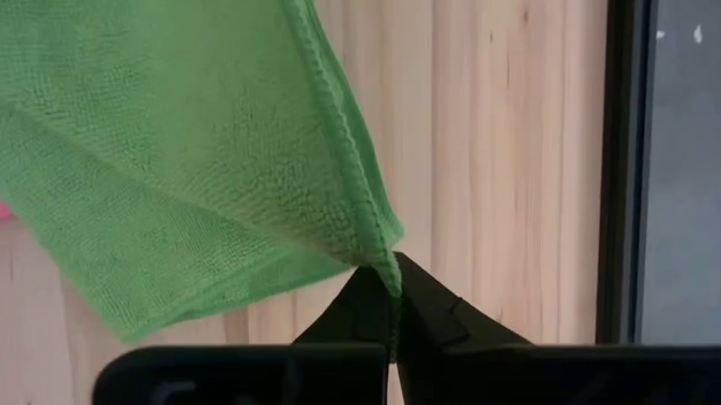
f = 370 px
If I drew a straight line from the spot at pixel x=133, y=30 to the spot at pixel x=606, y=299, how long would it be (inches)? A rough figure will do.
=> 13 in
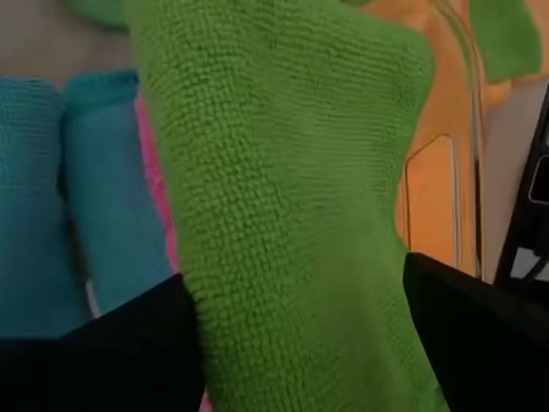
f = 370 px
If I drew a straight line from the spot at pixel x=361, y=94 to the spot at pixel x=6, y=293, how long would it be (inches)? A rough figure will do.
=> 5 in
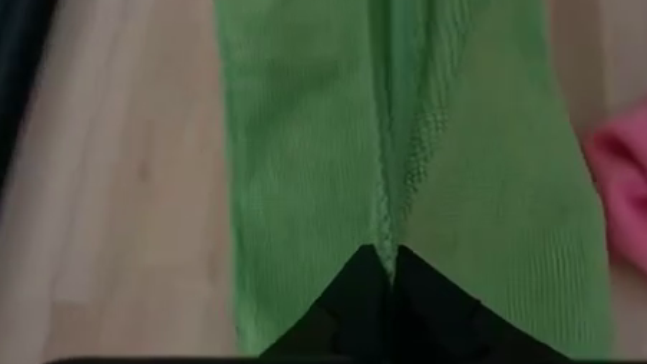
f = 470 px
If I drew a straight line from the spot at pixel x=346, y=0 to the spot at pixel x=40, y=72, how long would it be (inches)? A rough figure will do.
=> 6 in
